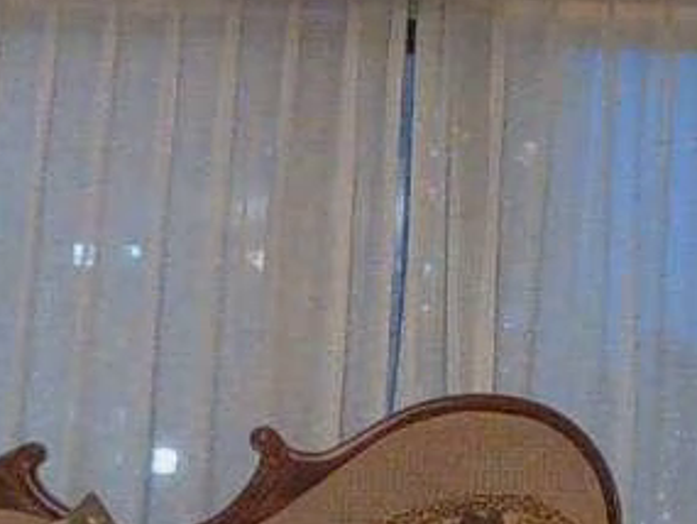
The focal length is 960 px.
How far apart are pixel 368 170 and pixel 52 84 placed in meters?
1.041

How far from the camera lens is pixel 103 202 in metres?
2.991

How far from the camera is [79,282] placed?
2.958 metres

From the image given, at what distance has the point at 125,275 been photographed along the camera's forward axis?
2.958m

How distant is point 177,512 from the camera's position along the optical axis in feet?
9.299

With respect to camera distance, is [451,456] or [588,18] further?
[588,18]

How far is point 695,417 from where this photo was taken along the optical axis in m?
2.843

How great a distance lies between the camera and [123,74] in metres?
3.051

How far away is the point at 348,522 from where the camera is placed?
210.5 cm

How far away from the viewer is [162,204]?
2.985 m

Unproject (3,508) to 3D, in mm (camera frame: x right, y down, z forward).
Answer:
(-820, 584, 2179)

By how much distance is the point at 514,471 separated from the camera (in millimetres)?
2141

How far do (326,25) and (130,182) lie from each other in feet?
2.557

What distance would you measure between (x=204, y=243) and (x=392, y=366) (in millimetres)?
690

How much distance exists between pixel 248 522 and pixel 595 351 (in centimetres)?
123.9

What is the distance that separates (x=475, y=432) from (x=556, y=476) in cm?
20.3

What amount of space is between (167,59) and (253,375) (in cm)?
103.1

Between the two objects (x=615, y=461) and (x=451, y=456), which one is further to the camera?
(x=615, y=461)

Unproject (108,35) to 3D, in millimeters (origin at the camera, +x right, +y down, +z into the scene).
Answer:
(-764, -714, 3074)

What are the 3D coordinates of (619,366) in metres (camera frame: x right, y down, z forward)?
(0.800, 0.313, 2.883)

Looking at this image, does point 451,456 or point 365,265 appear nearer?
point 451,456
